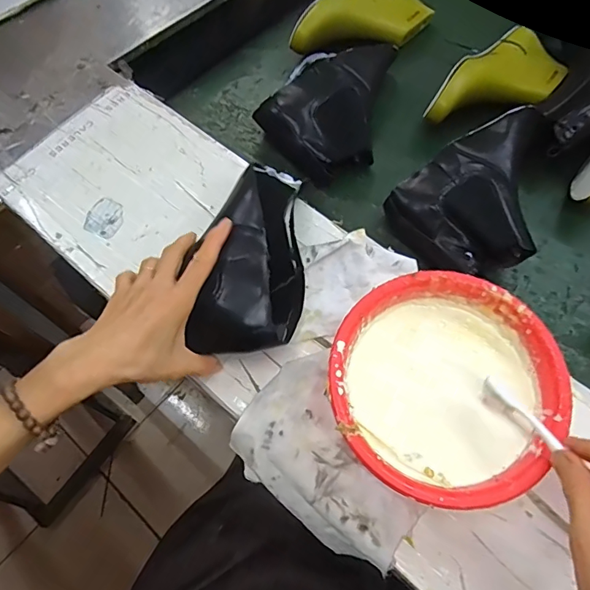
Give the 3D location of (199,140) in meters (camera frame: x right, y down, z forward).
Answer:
(-0.124, -0.200, 0.593)

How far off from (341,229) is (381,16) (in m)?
0.378

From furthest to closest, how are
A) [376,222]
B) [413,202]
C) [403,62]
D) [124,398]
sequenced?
[124,398] → [403,62] → [376,222] → [413,202]

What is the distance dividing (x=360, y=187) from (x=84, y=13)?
1.674 feet

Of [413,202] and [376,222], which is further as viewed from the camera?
[376,222]

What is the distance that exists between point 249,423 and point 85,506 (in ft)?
2.988

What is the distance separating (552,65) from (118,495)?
123.7cm

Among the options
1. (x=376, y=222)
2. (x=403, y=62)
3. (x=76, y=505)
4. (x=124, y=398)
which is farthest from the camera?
(x=124, y=398)

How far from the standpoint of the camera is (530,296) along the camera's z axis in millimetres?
526

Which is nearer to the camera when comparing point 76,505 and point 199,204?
point 199,204

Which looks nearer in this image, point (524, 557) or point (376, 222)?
point (524, 557)

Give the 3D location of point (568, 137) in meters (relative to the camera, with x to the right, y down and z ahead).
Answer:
(0.330, -0.190, 0.547)

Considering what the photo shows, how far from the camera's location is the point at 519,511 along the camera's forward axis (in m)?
0.405

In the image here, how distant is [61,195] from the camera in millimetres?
565

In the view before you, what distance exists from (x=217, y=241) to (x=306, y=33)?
15.71 inches

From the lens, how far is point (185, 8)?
0.724 metres

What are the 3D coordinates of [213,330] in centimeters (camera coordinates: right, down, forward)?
(-7.4, 3.2, 41.9)

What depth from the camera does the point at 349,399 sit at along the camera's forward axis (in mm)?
401

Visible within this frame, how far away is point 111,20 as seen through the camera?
691 millimetres

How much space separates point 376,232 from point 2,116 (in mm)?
531

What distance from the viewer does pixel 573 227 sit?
1.869ft

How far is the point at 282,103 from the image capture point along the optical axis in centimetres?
59.4

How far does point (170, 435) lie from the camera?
1187 mm
